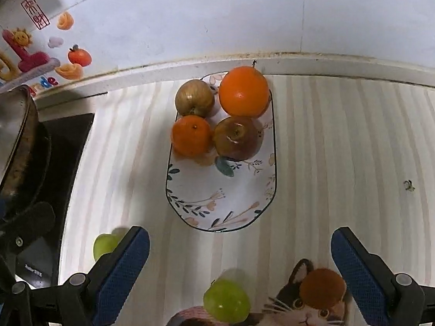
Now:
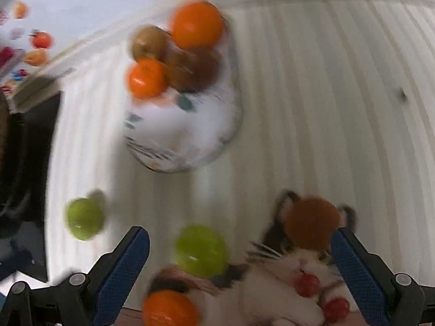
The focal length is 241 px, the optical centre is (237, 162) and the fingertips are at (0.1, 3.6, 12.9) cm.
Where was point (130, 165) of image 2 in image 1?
[163, 213]
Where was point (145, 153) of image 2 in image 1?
[182, 206]
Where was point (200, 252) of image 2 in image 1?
[227, 302]
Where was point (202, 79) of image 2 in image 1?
[246, 150]
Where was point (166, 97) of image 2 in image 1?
[208, 158]
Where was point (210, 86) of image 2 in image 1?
[252, 158]
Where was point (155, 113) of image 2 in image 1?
[195, 170]
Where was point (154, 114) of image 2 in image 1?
[194, 171]
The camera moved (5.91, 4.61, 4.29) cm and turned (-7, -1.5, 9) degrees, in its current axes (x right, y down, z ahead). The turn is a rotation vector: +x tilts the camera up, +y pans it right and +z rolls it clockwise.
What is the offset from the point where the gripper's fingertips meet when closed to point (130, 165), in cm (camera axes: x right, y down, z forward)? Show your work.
Match in image 1: (163, 213)
Lens distortion: too large to triangulate
Estimated depth ≈ 32.4 cm
Right of the camera ≈ -15.5 cm
Down from the camera ≈ 0.4 cm
From the fingertips = (right, down, depth) - fingertips = (-15.5, 0.4, 32.4) - (0.1, 3.6, 12.9) = (-15.6, -3.2, 19.5) cm
Would the fingertips close on that exact spot? no
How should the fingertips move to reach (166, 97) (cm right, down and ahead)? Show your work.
Match in image 1: (208, 158)
Lens distortion: small
With the camera's turn undone = (208, 158) rotated by (7, 1.5, -9) degrees = (212, 133)
Disparity in x = 212 - 166 = 46 px
Pixels from centre = 212 - 237 = -25 px
Depth = (focal length × move right - pixels from centre × move ahead) / disparity = (241 × 5.91 - (-25) × 4.29) / 46 = (1424.31 - (-107.25)) / 46 = 1531.56 / 46 = 33.3 cm
Right of the camera ≈ -10.4 cm
Down from the camera ≈ -9.5 cm
From the fingertips = (right, down, depth) - fingertips = (-10.4, -9.5, 33.3) - (0.1, 3.6, 12.9) = (-10.5, -13.1, 20.4) cm
Would the fingertips close on that exact spot? no
